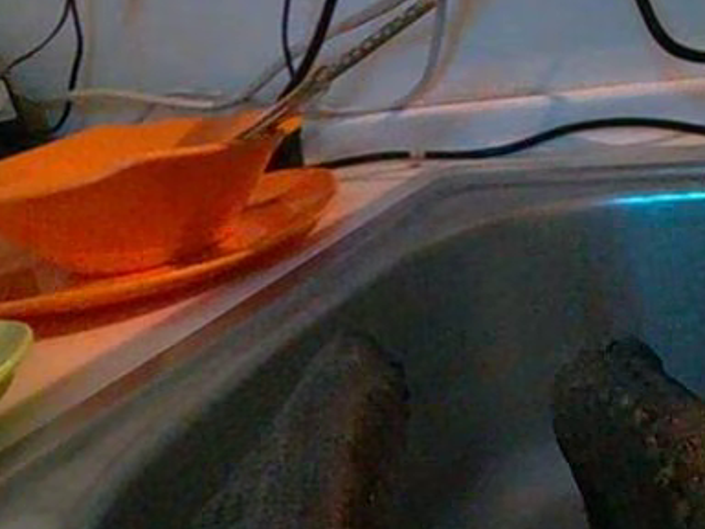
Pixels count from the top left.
pixel (641, 285) distance from lens = 35 centimeters.
depth at pixel (621, 81) = 41 centimeters.
nearer the camera, pixel (511, 76) or pixel (683, 190) = Pixel (683, 190).
distance from pixel (511, 76) to pixel (683, 190) = 15 centimeters.
pixel (140, 370) depth estimate = 26 centimeters.
